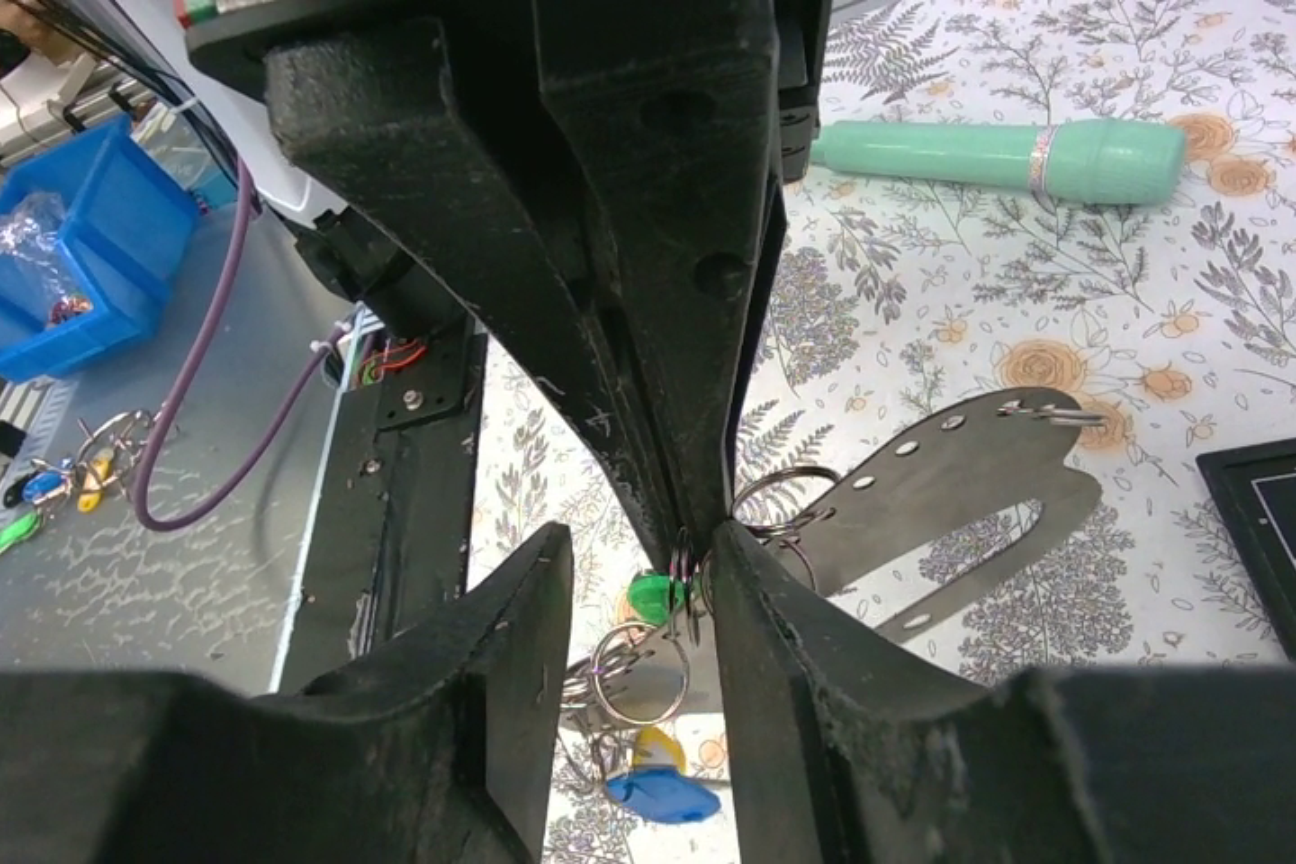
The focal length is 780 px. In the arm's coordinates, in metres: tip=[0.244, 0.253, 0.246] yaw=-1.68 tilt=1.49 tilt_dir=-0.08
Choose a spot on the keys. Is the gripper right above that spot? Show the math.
Keys: pixel (652, 596)
Going straight down, the gripper lands at: (640, 536)
Gap right in the picture ≈ -0.007 m
Gap up in the picture ≈ -0.001 m
Picture right, in the arm's axes = (cos(yaw), sin(yaw)) = (cos(-1.68), sin(-1.68)) = (-0.109, -0.994)
Picture up, in the arm's axes = (-sin(yaw), cos(yaw)) = (0.994, -0.109)
Move = gap right × picture right + gap up × picture up = -0.007 × (-0.109, -0.994) + (-0.001) × (0.994, -0.109) = (0.000, 0.007) m
Goal = tip + move = (0.244, 0.253) + (0.000, 0.007) = (0.244, 0.260) m
Distance to move = √(0.000² + 0.007²) = 0.007 m
Lined up (within 0.02 m)? 0.007 < 0.02, so yes
